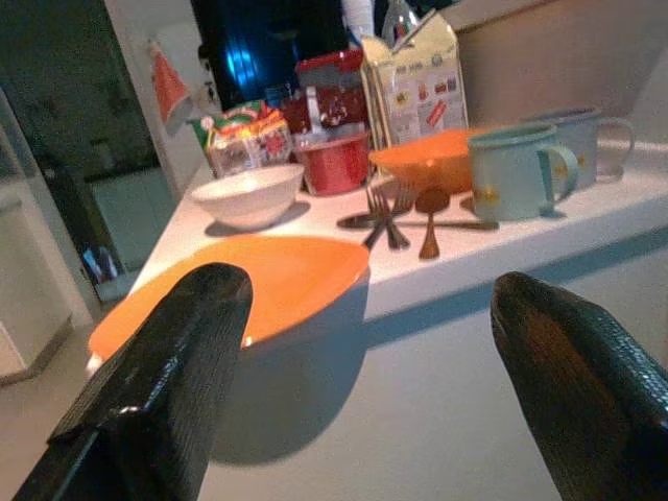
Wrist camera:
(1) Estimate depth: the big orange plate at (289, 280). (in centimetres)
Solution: roughly 39.1 cm
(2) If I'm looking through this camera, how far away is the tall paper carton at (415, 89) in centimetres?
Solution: roughly 66.6 cm
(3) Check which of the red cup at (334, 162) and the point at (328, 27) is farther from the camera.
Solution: the point at (328, 27)
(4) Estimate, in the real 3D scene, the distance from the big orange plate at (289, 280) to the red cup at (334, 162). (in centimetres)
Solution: roughly 31.2 cm
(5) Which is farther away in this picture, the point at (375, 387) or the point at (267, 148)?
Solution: the point at (267, 148)
